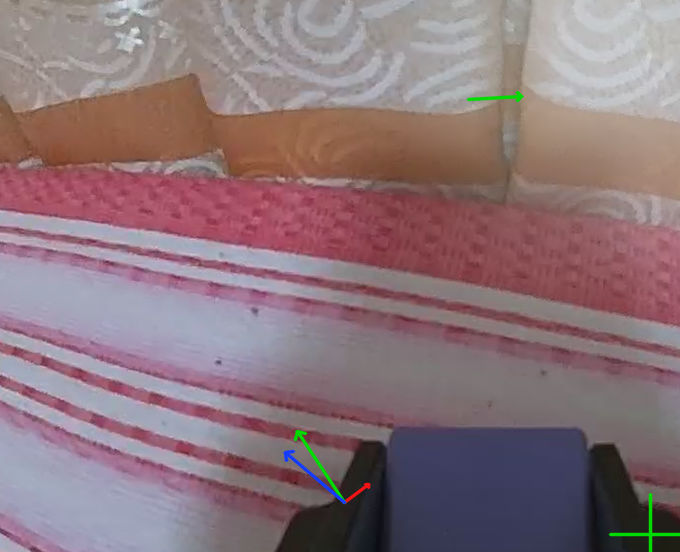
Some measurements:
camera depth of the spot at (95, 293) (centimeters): 17.8
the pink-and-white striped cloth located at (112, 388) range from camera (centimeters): 15.3
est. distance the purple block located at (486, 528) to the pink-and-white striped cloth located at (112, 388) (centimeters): 10.5
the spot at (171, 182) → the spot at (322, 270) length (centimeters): 7.5
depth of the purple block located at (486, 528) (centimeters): 9.7
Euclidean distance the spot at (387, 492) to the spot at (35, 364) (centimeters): 11.6
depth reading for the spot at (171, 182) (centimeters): 20.9
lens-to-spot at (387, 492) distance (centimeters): 10.7
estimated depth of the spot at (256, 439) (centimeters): 13.9
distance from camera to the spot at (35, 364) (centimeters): 16.2
